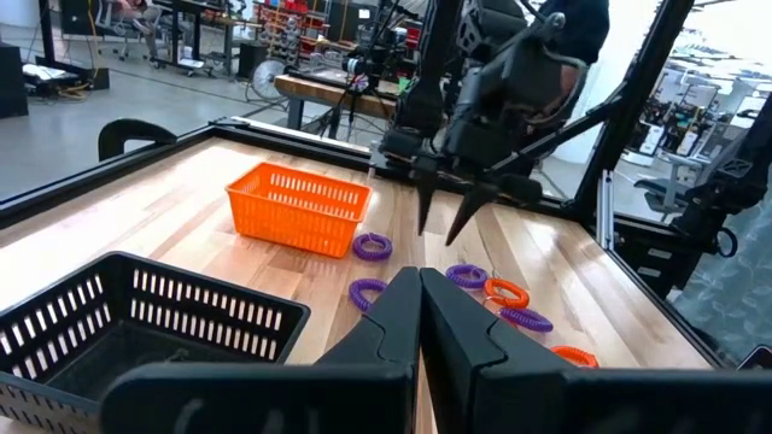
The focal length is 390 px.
- After mirroring the image top-to-bottom, on which side of the gripper, right or left, would the orange-red keychain seen at (515, 303) sit?
- right
- Could the gripper sweep through the whole left half of the photo and hit the orange-red keychain seen at (515, 303)?
- no
